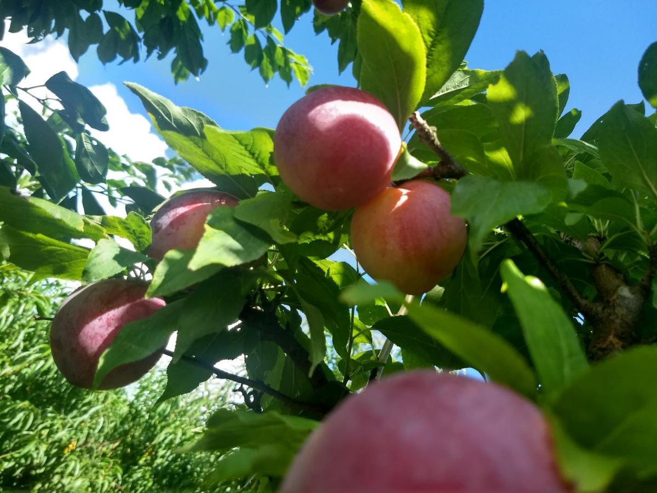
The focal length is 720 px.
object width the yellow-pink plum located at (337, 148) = 49 mm
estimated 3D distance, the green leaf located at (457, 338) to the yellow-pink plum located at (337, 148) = 116 mm
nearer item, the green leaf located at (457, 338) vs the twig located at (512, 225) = The green leaf
